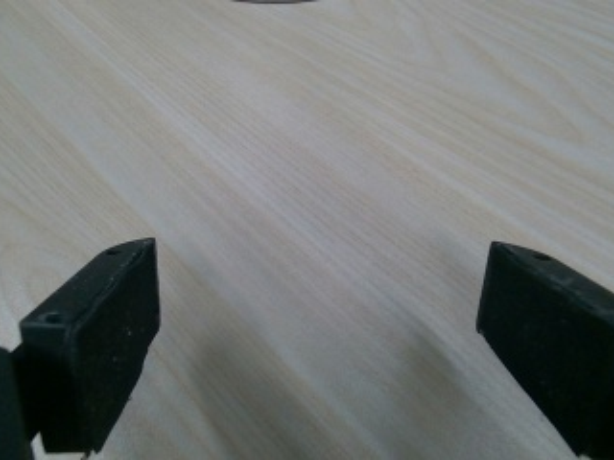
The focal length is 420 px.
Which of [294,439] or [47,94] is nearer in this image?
[294,439]

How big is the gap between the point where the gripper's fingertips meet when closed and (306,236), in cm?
1.9

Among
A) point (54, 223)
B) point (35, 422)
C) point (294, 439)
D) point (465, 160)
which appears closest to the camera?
point (35, 422)

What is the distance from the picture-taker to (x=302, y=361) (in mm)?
113

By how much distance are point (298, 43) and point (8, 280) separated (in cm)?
13.9

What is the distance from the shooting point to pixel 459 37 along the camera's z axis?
183 mm

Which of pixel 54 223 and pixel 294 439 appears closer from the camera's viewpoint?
pixel 294 439

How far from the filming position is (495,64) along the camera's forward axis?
17.6cm

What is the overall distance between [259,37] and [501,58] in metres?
0.101

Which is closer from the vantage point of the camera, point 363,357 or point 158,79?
point 363,357

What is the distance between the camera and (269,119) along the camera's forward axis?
0.154 m

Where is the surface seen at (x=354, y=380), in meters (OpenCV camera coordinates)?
(0.012, 0.040, 0.112)

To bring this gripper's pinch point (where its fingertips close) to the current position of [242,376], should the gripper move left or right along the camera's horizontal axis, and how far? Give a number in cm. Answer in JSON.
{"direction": "left", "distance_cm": 1.8}

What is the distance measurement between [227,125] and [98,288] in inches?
3.85

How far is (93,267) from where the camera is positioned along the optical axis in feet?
0.240

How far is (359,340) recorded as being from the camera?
0.384ft

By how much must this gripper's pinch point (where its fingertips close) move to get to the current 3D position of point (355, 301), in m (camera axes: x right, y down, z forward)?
(0.013, 0.014, 0.010)

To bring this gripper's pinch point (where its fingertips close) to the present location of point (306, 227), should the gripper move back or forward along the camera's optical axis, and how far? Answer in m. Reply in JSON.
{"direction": "forward", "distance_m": 0.020}

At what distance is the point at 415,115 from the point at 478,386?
0.315ft

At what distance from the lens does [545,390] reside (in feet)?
0.242

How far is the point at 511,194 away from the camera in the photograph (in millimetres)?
145

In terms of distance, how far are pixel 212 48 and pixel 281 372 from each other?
5.23 inches

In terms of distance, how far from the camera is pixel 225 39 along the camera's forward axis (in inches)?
6.88

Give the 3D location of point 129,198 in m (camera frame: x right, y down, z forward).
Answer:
(-0.059, -0.010, 0.134)

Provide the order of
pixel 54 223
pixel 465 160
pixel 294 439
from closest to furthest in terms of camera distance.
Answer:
1. pixel 294 439
2. pixel 54 223
3. pixel 465 160

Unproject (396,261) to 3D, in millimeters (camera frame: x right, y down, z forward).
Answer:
(27, 10, 130)

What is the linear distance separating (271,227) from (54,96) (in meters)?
0.102
